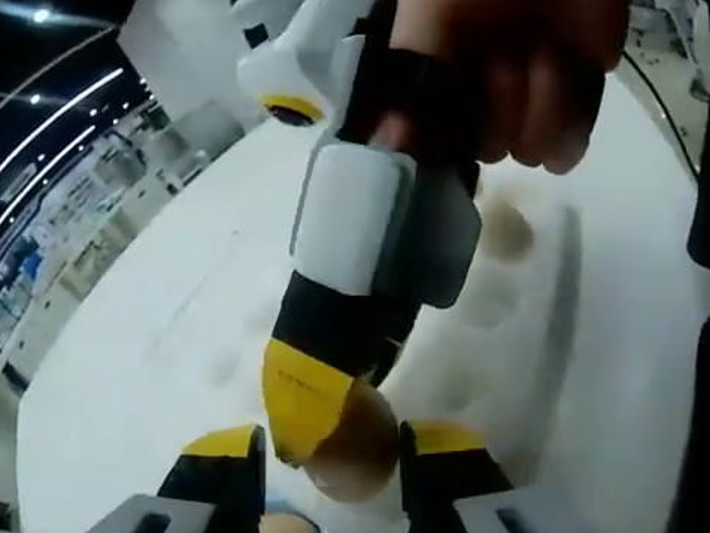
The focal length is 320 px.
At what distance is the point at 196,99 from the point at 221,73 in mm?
512

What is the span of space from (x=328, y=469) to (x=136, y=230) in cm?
282.3

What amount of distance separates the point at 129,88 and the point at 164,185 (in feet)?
8.772

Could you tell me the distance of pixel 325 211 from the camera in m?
0.065

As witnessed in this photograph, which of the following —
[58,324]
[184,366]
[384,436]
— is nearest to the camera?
[384,436]

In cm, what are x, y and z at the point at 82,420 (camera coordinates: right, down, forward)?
(-38.6, 22.0, 28.6)

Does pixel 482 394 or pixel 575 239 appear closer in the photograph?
pixel 482 394

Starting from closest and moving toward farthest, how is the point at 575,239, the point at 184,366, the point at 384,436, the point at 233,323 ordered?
the point at 384,436, the point at 575,239, the point at 233,323, the point at 184,366

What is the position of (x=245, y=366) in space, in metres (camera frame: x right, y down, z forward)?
(-0.077, 0.071, 0.208)

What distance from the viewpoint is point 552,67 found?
0.211ft

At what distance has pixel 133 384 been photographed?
296 millimetres

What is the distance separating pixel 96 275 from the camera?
2.048 m

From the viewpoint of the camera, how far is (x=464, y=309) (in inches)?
6.72

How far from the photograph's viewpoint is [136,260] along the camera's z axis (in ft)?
2.067

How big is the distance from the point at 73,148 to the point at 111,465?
5.046 meters

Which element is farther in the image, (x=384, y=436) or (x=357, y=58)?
(x=384, y=436)

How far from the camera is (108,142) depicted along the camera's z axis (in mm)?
3304

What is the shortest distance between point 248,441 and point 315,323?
0.158 ft

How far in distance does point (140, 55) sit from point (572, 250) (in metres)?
4.121

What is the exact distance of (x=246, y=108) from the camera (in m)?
2.438

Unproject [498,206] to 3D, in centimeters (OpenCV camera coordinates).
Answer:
(9.8, -4.1, 19.7)

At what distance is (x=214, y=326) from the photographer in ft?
1.016

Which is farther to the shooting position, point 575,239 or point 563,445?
point 575,239
